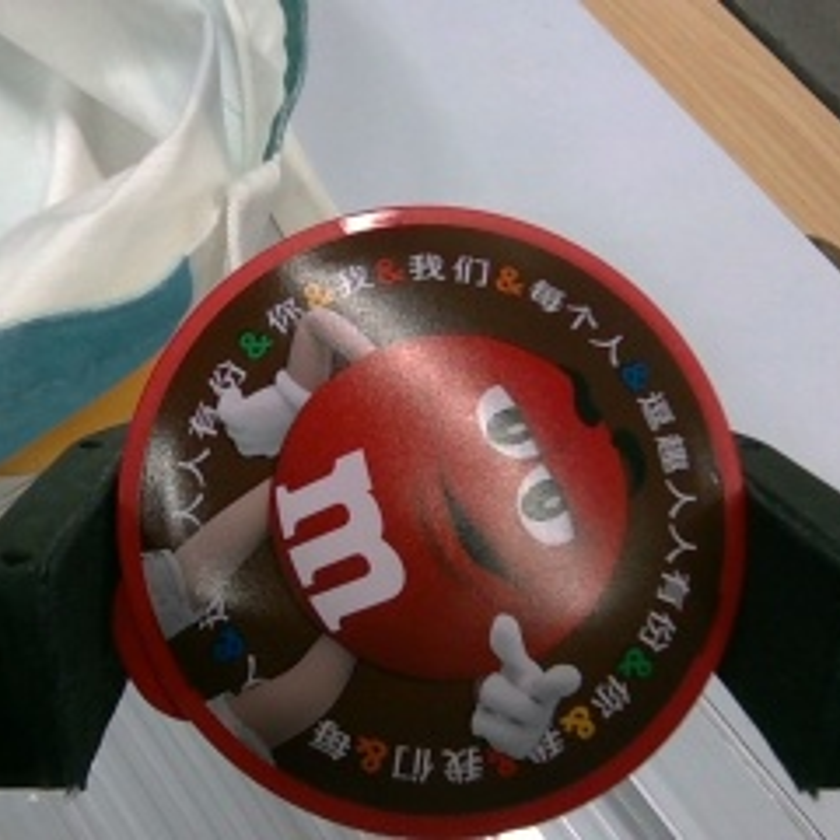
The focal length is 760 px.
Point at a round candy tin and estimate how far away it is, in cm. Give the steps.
Pixel: (432, 491)
Edges: (120, 521), (740, 521)
Size in the image = 740 − 120 = 620 px
Real size ≈ 6.6 cm
Depth = focal length × real size ÷ size in the image = 760 × 6.6 ÷ 620 = 8.1 cm
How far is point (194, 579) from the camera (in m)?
0.079
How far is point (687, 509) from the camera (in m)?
0.081
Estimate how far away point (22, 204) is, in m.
0.289
